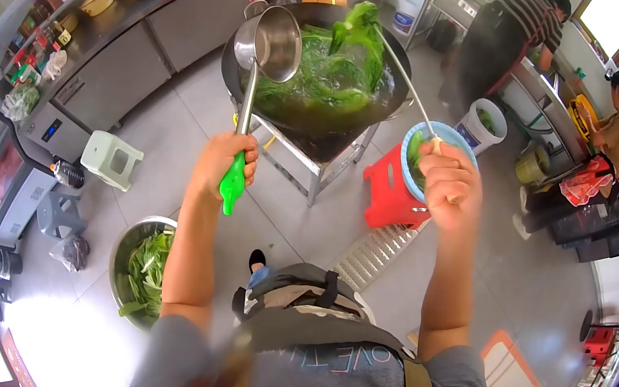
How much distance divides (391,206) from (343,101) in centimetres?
62.8

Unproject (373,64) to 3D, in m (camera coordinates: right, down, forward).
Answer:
(0.180, -0.348, 0.599)

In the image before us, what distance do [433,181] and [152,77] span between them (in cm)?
169.5

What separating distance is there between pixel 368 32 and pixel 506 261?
1.69 metres

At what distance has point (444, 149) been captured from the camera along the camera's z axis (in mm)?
257

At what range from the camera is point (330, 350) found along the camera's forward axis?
0.26 m

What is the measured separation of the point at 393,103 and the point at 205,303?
72.4cm

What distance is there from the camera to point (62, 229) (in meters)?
1.12

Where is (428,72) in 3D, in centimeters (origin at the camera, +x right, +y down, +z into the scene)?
(111.5, -108.8, 189.9)

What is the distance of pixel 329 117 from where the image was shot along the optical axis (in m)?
0.69

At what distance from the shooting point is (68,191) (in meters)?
1.14

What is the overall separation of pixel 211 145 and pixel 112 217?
4.985 feet

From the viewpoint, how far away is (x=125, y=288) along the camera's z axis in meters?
1.16

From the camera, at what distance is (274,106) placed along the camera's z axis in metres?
0.69

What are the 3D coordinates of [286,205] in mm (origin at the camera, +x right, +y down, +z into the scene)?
(-131, 67, 1413)

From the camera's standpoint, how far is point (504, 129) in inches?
53.28

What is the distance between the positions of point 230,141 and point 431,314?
14.99 inches

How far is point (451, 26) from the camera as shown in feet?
5.68
